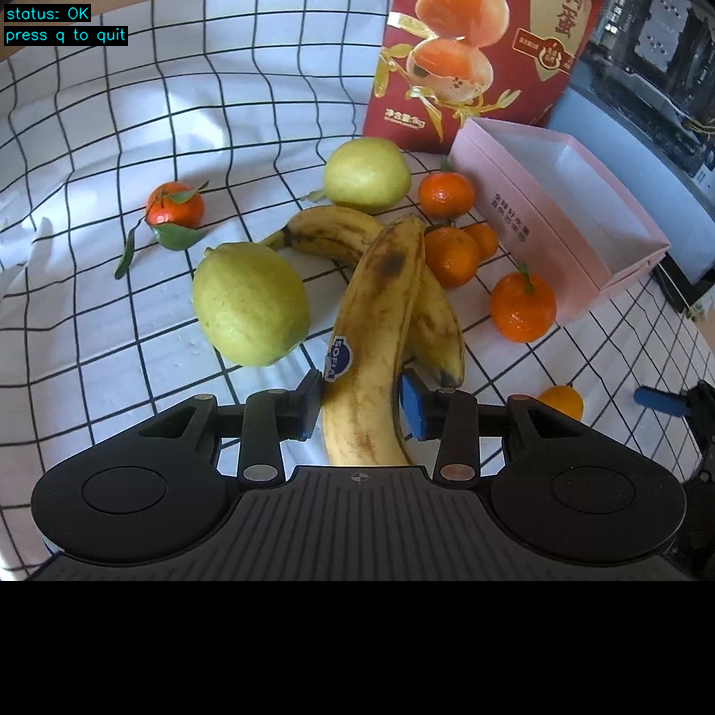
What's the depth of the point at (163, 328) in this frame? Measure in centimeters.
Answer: 18.0
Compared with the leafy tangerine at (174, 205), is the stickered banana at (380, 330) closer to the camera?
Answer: Yes.
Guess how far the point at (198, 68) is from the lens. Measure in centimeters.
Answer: 21.3
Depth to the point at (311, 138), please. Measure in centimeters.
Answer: 28.9
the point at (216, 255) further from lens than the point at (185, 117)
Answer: No.
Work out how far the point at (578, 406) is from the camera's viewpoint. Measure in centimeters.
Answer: 16.4
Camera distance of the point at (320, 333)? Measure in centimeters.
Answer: 19.9
